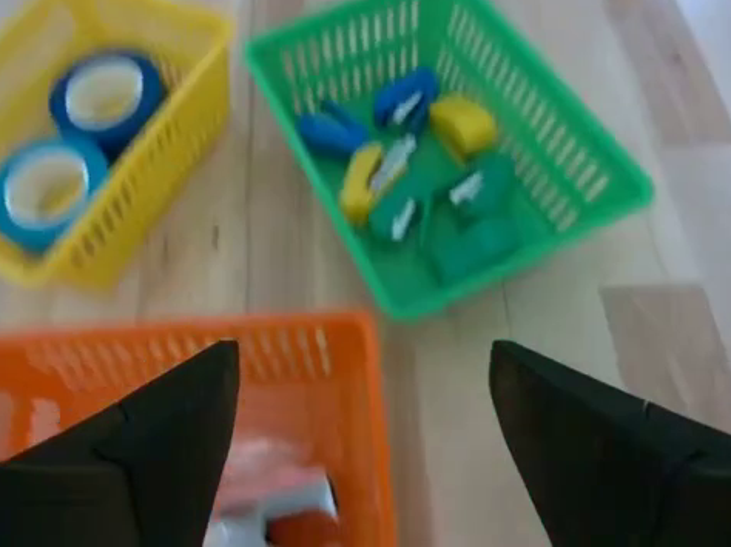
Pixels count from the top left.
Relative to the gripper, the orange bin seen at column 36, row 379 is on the left.
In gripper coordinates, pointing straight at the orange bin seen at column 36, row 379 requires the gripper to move down.
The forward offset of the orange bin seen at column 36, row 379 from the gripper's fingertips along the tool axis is 0.079 metres.
